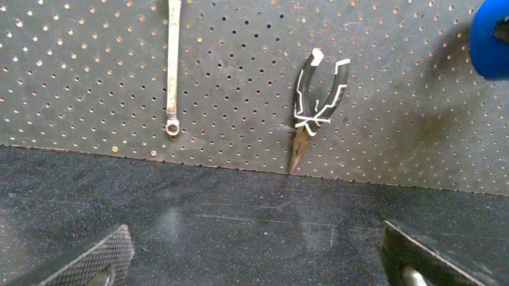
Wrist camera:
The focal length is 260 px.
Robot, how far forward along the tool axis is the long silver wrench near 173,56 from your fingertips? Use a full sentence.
The forward distance from the fingertips along the tool axis to the long silver wrench near 173,56 is 0.239 metres.
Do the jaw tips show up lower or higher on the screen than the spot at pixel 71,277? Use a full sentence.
The jaw tips are higher in the picture.
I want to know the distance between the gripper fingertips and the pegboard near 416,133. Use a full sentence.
The pegboard near 416,133 is located 0.362 metres from the end effector's fingertips.
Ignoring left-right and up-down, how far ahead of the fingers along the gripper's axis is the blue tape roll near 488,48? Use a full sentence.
Counting only the direction the gripper points, the blue tape roll near 488,48 is ahead of the jaw tips by 0.235 metres.
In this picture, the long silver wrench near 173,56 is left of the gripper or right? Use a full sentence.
To grasp the long silver wrench near 173,56, the jaws have to slide left.
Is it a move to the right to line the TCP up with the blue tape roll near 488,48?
yes
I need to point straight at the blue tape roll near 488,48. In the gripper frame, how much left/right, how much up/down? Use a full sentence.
Move the gripper 0.240 metres to the right and 0.044 metres up.
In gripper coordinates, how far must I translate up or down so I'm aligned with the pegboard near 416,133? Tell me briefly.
It's 0.076 metres down.
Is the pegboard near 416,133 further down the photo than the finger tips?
No.
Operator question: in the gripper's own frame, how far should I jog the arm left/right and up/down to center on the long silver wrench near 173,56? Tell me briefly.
Shift 0.104 metres to the left and 0.032 metres up.
